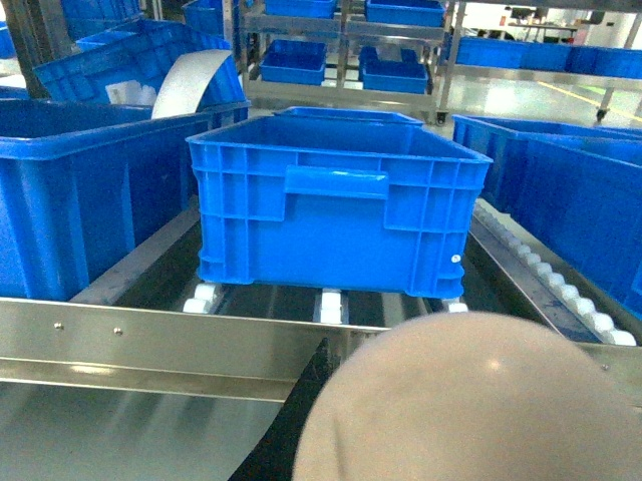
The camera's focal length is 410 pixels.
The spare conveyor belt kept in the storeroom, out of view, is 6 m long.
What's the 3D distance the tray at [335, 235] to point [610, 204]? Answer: 14.6 in
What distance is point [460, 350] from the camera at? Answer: 3.5 in
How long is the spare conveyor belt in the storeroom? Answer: 6 m
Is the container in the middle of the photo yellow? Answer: No, it's blue
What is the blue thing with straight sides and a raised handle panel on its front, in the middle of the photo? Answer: A plastic bin
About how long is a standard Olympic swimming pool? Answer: 50 metres
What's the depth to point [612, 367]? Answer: 15.4 in
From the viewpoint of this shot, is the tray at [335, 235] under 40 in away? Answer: Yes
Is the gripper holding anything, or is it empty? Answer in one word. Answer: Unsure
